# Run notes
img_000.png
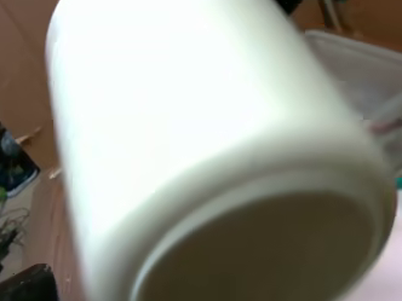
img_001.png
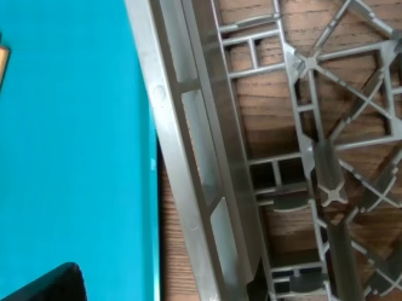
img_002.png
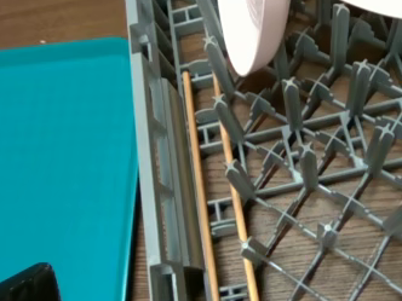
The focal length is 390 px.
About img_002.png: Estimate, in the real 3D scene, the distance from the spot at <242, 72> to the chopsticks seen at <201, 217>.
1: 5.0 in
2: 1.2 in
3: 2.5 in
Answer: 1: 5.0 in
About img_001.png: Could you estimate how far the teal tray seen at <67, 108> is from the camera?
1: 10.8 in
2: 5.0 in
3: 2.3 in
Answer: 1: 10.8 in
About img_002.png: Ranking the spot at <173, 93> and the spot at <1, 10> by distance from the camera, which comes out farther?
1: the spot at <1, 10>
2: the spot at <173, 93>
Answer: 1: the spot at <1, 10>
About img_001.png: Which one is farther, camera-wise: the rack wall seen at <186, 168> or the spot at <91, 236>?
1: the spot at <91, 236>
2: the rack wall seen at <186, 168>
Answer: 1: the spot at <91, 236>
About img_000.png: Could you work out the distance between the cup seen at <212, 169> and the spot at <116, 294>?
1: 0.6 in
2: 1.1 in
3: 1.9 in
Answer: 2: 1.1 in
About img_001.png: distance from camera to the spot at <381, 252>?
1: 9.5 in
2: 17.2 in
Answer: 1: 9.5 in
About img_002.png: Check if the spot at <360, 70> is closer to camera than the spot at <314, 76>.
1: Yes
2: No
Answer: 1: Yes
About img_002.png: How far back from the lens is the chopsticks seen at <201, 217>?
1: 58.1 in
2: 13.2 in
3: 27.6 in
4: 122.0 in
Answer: 2: 13.2 in
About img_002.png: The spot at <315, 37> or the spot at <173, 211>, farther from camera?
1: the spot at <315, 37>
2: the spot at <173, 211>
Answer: 1: the spot at <315, 37>
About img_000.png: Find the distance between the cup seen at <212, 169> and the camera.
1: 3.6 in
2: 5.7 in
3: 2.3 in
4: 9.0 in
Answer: 3: 2.3 in
